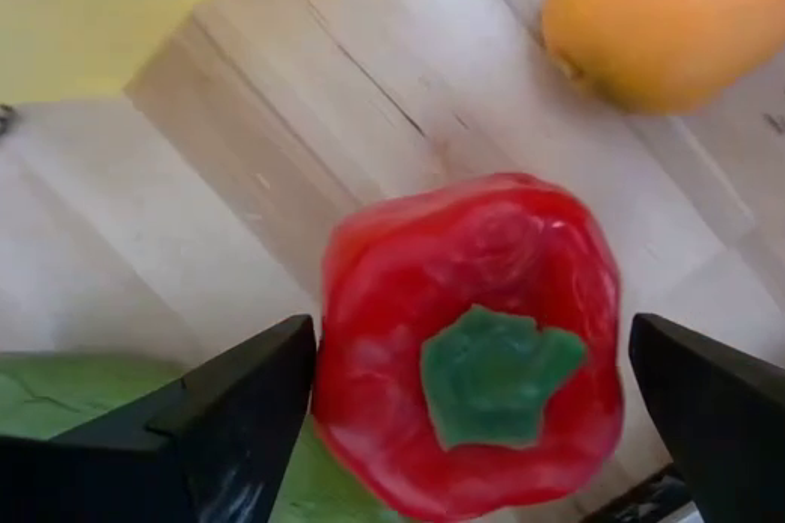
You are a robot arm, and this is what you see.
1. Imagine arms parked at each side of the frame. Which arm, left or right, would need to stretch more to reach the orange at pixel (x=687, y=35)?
left
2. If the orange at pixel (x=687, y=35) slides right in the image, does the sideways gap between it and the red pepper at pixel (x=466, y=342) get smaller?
no
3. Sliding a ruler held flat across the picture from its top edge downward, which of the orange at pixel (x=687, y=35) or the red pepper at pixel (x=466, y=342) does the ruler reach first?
the orange
